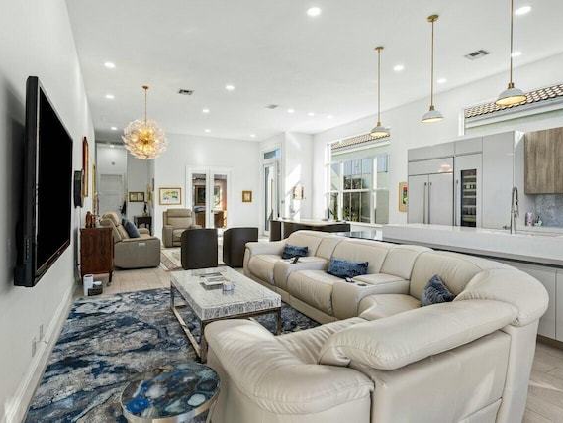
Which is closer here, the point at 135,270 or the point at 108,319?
the point at 108,319

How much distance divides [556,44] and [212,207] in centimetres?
876

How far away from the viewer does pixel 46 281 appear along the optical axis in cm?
276

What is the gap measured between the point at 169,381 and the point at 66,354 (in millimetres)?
1869

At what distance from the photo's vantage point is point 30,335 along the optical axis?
2255 mm

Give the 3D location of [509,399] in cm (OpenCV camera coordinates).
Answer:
(112, 92, 167)

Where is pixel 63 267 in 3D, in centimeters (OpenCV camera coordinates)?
(-247, 64, 375)

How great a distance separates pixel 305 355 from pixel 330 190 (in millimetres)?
8032

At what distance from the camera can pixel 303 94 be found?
21.3 feet

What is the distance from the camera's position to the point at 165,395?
4.27ft

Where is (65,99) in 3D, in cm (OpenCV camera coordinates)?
(-238, -123, 364)

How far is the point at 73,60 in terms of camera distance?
428 cm

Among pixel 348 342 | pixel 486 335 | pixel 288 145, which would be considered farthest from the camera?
pixel 288 145

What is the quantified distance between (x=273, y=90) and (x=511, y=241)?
15.0 feet

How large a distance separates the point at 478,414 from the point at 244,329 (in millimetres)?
1138

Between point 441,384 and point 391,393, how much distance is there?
11.8 inches

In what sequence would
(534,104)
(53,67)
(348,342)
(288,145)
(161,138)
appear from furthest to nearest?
(288,145) → (161,138) → (534,104) → (53,67) → (348,342)

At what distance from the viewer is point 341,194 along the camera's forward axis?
920 cm

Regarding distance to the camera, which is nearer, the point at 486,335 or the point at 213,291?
the point at 486,335

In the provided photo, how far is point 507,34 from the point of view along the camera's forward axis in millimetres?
4141

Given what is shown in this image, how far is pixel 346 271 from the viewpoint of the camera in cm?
345

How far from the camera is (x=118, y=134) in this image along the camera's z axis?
10340 mm

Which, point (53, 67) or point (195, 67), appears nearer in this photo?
point (53, 67)
